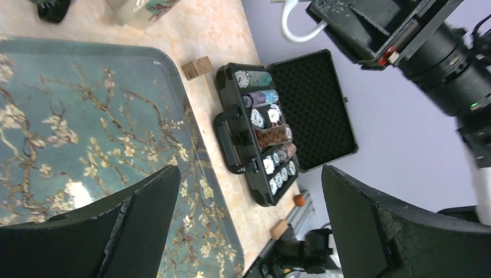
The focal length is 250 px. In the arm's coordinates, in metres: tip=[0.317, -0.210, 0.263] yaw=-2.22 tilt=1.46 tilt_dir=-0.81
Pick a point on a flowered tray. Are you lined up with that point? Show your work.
Flowered tray: pixel (98, 121)
Going straight down, the gripper lands at: (64, 217)
Offset right in the image ≈ -0.001 m
Offset up in the image ≈ 0.120 m
Image right, in the arm's axes = (cos(yaw), sin(yaw)) = (cos(-2.22), sin(-2.22)) = (-0.605, -0.797)
Image up, in the arm's axes = (-sin(yaw), cos(yaw)) = (0.797, -0.605)
Move = offset right × image right + offset up × image up = -0.001 × (-0.605, -0.797) + 0.120 × (0.797, -0.605) = (0.096, -0.072) m
Target = tip + move = (0.317, -0.210) + (0.096, -0.072) = (0.413, -0.282) m
Length of the move = √(0.096² + (-0.072)²) = 0.120 m
Lined up (within 0.02 m)? 0.120 ≥ 0.02, so no
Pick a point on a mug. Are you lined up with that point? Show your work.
Mug: pixel (137, 13)
Going straight down, the gripper lands at: (64, 217)
Offset right in the image ≈ -0.015 m (as if seen from straight overhead; perspective puts the point's pixel right of the landing spot)
Offset up in the image ≈ 0.299 m
Image right, in the arm's axes = (cos(yaw), sin(yaw)) = (cos(-2.22), sin(-2.22)) = (-0.605, -0.797)
Image up, in the arm's axes = (-sin(yaw), cos(yaw)) = (0.797, -0.605)
Move = offset right × image right + offset up × image up = -0.015 × (-0.605, -0.797) + 0.299 × (0.797, -0.605) = (0.247, -0.169) m
Target = tip + move = (0.317, -0.210) + (0.247, -0.169) = (0.564, -0.379) m
Length of the move = √(0.247² + (-0.169)²) = 0.299 m
Lined up (within 0.02 m)? 0.299 ≥ 0.02, so no
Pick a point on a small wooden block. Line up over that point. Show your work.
Small wooden block: pixel (198, 66)
Going straight down, the gripper lands at: (64, 217)
Offset right in the image ≈ 0.127 m
Offset up in the image ≈ 0.306 m
Image right, in the arm's axes = (cos(yaw), sin(yaw)) = (cos(-2.22), sin(-2.22)) = (-0.605, -0.797)
Image up, in the arm's axes = (-sin(yaw), cos(yaw)) = (0.797, -0.605)
Move = offset right × image right + offset up × image up = 0.127 × (-0.605, -0.797) + 0.306 × (0.797, -0.605) = (0.167, -0.286) m
Target = tip + move = (0.317, -0.210) + (0.167, -0.286) = (0.484, -0.496) m
Length of the move = √(0.167² + (-0.286)²) = 0.331 m
Already lined up (within 0.02 m)? 0.331 ≥ 0.02, so no
